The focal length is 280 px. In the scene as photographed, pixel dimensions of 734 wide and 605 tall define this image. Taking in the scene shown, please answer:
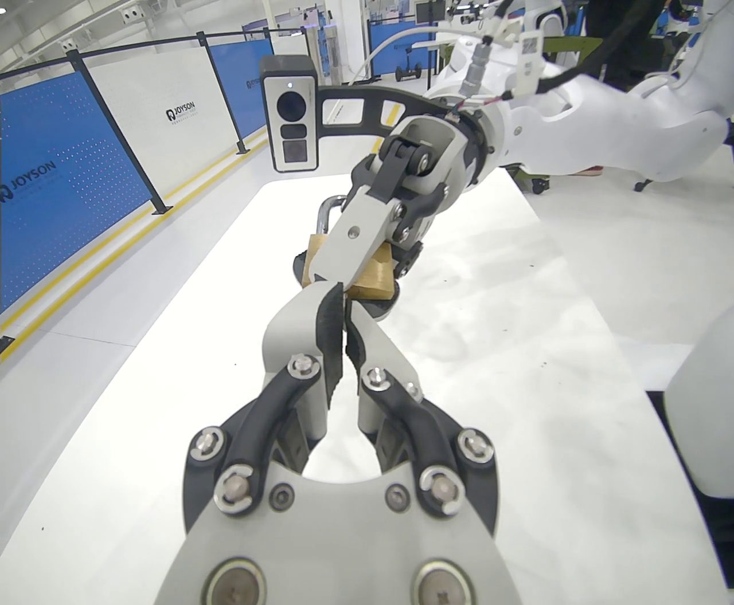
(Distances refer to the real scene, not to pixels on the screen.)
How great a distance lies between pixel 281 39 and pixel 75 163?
3.435m

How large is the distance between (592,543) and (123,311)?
75.04 inches

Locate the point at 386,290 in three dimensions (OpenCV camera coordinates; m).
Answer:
(0.019, -0.007, 0.132)

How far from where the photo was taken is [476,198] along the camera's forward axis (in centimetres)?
52.6

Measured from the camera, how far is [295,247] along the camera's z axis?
1.607ft

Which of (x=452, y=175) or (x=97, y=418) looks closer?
(x=452, y=175)

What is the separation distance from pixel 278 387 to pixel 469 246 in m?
0.425

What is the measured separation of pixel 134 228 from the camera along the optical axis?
212.0 centimetres

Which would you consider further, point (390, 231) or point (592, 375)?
point (592, 375)

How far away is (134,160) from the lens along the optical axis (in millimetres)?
2021

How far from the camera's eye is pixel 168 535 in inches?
8.33

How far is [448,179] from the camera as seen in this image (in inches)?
6.33

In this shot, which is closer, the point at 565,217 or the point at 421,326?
the point at 421,326

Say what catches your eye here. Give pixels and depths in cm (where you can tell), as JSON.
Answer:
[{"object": "brass padlock", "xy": [375, 273], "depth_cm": 13.3}, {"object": "silver shackle", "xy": [324, 212]}]

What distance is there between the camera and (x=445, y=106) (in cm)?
17.9

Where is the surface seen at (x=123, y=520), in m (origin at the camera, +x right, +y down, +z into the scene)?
(-0.198, 0.189, 0.221)

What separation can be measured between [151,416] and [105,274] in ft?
6.665

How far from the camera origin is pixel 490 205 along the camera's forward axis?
0.503 m
